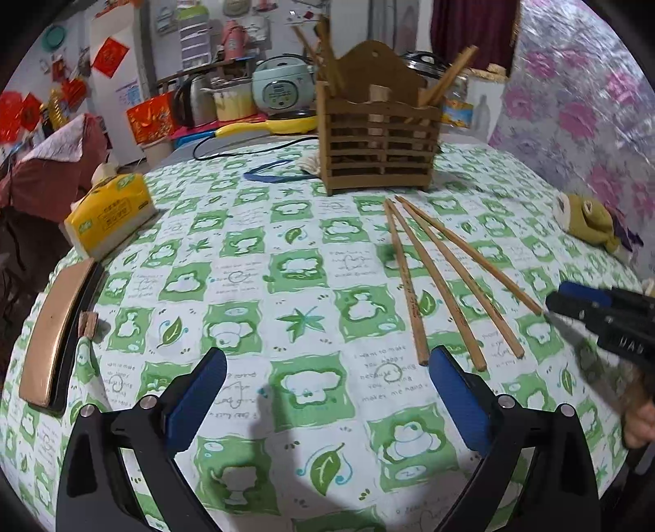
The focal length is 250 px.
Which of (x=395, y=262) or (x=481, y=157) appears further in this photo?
(x=481, y=157)

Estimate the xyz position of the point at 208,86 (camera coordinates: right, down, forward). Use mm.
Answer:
(-456, -727, 660)

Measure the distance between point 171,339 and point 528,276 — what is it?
1.039ft

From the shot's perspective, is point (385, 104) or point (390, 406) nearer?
point (390, 406)

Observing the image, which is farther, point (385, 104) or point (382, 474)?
point (385, 104)

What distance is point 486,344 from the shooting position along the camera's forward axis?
0.15 m

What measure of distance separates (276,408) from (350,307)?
0.08m

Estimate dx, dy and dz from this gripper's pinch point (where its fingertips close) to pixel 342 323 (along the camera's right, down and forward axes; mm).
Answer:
(9, -5, 34)

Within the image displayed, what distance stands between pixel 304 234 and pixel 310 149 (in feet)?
0.90

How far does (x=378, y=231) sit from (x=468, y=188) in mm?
202

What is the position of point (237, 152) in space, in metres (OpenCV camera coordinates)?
(-0.188, -0.260, 0.447)

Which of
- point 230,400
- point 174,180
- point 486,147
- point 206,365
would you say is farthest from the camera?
point 486,147

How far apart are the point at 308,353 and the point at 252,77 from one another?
929 millimetres

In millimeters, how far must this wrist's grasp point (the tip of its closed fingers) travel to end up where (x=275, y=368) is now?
38

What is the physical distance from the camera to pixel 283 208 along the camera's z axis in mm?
268

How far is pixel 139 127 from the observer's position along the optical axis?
1.21 metres

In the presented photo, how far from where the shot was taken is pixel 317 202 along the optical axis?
0.910ft

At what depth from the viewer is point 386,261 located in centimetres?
20.8

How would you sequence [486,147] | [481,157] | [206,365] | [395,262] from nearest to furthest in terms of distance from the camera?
[206,365]
[395,262]
[481,157]
[486,147]

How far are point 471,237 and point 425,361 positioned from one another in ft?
0.53

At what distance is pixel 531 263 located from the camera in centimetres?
20.5

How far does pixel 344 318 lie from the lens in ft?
0.55

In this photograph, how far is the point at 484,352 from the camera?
5.69 inches

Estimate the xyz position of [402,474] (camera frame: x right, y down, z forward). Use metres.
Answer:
(0.037, 0.099, 0.095)

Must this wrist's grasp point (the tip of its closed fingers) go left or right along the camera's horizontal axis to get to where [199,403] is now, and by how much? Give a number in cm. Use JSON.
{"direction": "left", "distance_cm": 4.9}

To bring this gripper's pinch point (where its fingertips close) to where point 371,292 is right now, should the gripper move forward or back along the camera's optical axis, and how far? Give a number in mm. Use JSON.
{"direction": "forward", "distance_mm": 54}

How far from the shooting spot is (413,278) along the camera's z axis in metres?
0.19
